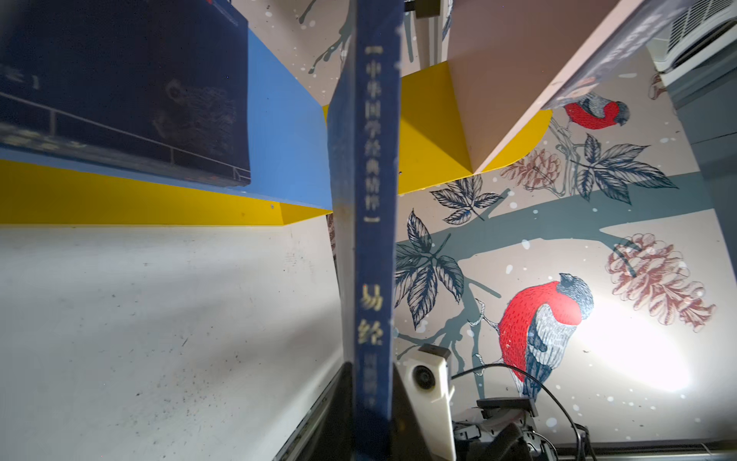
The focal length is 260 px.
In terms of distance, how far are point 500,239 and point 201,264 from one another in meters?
0.701

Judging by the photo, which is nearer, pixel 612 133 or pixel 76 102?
pixel 76 102

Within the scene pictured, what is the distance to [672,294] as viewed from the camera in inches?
24.06

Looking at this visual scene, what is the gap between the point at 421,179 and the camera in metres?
0.476

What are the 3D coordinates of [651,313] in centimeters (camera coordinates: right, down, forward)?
(68.6, 20.0, 62.2)

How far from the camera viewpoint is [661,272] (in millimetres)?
617

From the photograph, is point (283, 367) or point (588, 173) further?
point (588, 173)

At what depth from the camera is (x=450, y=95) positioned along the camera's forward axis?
465mm

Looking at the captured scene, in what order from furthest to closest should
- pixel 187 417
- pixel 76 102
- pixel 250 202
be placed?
pixel 250 202
pixel 187 417
pixel 76 102

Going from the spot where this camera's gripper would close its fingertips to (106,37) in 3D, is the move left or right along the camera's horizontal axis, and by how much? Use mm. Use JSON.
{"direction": "left", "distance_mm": 126}

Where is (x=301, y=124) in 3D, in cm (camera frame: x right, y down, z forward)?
(-10.4, -14.7, 40.8)

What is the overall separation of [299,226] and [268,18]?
1.339ft

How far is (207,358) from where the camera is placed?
1.076ft

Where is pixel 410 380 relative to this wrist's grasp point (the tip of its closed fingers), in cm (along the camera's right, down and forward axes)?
(4.1, 8.4, 14.5)

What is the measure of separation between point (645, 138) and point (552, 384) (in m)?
0.628

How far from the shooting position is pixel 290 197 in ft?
1.078

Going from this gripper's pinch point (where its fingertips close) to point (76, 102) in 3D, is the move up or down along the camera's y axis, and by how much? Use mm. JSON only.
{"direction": "up", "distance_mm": 100}

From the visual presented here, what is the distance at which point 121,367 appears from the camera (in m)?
0.244

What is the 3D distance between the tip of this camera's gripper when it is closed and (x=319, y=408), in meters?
0.559

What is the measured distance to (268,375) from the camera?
1.396ft

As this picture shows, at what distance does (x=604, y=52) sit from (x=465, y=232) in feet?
2.098

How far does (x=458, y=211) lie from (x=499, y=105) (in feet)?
1.700

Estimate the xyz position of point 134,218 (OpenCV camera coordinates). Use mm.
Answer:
(-244, -6, 272)

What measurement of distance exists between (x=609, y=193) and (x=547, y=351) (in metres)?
0.411

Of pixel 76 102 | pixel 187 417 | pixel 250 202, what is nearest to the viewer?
pixel 76 102

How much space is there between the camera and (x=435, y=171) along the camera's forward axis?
18.50 inches

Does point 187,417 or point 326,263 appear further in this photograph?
point 326,263
